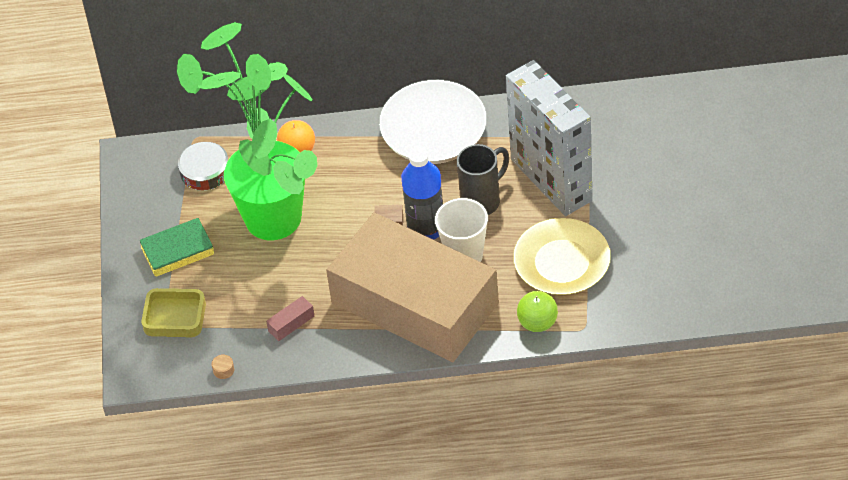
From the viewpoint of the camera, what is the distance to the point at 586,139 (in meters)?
3.985

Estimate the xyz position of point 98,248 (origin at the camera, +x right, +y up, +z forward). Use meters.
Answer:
(-0.661, -0.017, 5.044)

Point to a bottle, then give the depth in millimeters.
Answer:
(421, 193), 3989 millimeters

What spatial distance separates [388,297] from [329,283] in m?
0.120

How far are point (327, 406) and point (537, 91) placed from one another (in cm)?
102.2

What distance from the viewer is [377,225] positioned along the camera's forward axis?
399.8 cm

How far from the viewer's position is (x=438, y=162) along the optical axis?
4143 millimetres

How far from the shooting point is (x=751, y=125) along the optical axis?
419.6 cm

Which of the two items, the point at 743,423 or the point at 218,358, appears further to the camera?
the point at 743,423

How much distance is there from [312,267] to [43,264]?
1.125 m

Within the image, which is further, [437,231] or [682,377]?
[682,377]

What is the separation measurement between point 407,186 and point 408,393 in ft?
2.844

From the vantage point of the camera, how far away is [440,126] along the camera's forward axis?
4.234 m

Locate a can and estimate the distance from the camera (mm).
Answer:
(203, 166), 4172 mm

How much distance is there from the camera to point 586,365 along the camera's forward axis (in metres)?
4.783

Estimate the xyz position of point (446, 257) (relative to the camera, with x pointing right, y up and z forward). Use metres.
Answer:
(0.036, -0.028, 3.948)

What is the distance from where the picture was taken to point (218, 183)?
13.708ft

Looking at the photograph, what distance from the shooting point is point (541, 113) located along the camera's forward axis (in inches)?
156.19

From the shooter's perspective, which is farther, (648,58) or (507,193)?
(648,58)
